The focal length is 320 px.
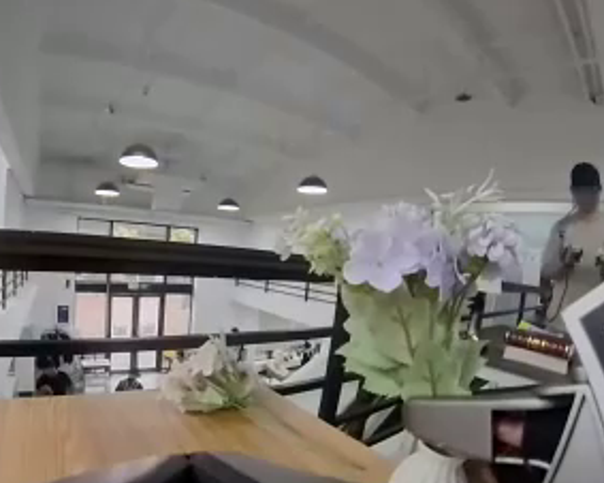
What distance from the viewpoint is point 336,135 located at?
6.358 m

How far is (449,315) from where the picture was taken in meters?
0.226

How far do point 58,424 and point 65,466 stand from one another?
94mm

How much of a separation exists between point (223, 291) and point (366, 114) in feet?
14.149

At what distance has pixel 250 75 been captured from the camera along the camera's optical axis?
4.313m

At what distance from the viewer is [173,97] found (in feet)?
14.554

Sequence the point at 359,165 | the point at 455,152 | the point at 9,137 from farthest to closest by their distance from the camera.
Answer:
1. the point at 359,165
2. the point at 455,152
3. the point at 9,137

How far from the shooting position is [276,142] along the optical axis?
633.1 cm

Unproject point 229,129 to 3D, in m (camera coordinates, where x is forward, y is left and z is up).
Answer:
(5.663, 1.186, 2.022)

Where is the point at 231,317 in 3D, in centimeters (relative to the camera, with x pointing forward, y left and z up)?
(668.5, 143.9, -161.0)

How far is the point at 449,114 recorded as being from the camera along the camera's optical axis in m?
5.259

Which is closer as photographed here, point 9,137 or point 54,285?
point 9,137

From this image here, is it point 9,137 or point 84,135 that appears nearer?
point 9,137

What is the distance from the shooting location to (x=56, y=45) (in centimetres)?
281.9

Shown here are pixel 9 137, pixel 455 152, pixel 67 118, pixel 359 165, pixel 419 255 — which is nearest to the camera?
pixel 419 255

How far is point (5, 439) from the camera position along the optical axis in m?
0.214

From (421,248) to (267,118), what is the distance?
5659 millimetres

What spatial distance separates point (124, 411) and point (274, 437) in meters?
0.223

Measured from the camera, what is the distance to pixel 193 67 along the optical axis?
390.3 centimetres

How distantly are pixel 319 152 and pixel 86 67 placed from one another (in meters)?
4.519

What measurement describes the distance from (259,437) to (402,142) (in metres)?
6.007

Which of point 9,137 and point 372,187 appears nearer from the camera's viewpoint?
point 9,137

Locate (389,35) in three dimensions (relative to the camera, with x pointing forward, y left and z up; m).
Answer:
(3.659, -1.121, 2.320)
